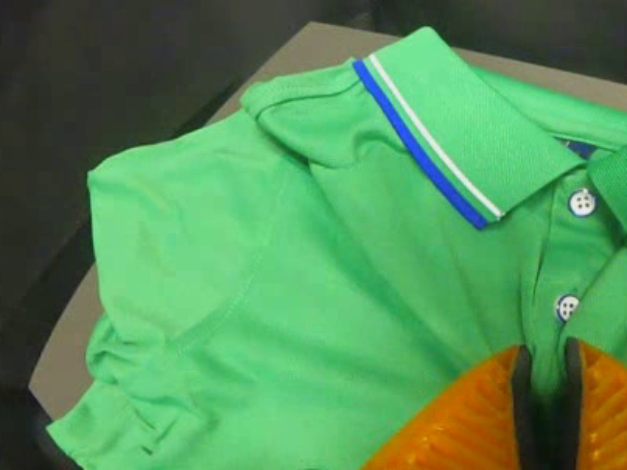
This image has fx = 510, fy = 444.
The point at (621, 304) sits 0.136 meters from the camera.
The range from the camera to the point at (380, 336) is 0.179 meters.
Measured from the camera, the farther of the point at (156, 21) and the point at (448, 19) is the point at (448, 19).
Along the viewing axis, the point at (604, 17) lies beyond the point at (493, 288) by 0.417 meters.
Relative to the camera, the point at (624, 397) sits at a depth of 0.102 meters.
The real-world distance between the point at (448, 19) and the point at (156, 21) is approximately 0.462 meters.
